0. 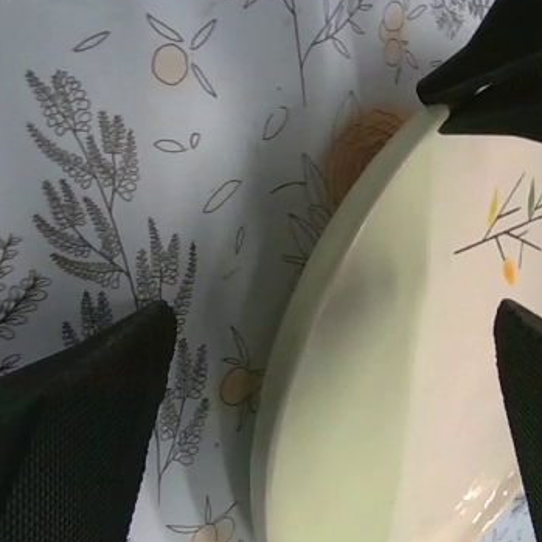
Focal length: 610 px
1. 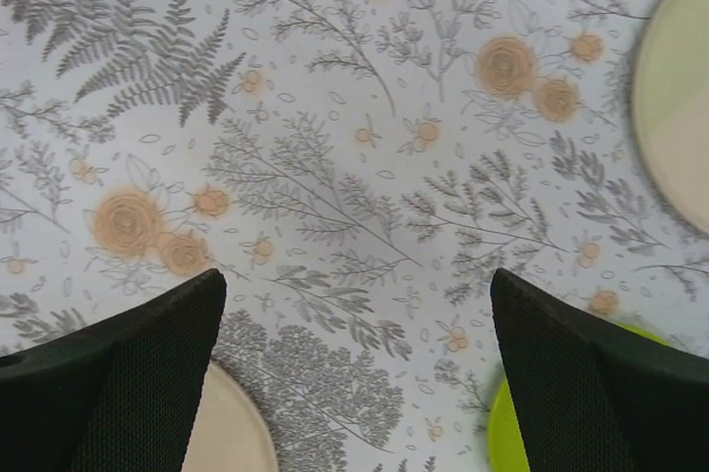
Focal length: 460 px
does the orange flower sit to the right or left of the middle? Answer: Left.
